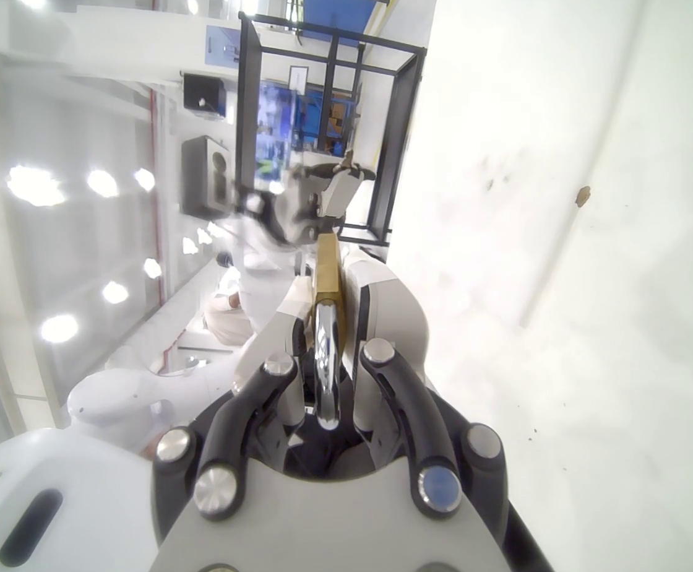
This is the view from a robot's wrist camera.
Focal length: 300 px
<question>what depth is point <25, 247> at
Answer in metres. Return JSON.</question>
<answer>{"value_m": 3.2}</answer>
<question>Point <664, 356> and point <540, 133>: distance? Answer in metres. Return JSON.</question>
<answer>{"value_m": 0.2}</answer>
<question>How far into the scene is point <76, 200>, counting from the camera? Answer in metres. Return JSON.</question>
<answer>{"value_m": 3.7}</answer>
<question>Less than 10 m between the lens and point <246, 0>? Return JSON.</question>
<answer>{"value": true}</answer>
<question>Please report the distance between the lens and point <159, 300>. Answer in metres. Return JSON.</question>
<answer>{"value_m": 5.5}</answer>
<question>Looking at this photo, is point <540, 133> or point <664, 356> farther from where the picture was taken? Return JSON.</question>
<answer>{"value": "point <540, 133>"}</answer>
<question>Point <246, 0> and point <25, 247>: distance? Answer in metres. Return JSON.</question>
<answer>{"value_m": 4.4}</answer>
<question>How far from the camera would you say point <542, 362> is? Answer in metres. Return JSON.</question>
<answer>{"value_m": 0.2}</answer>
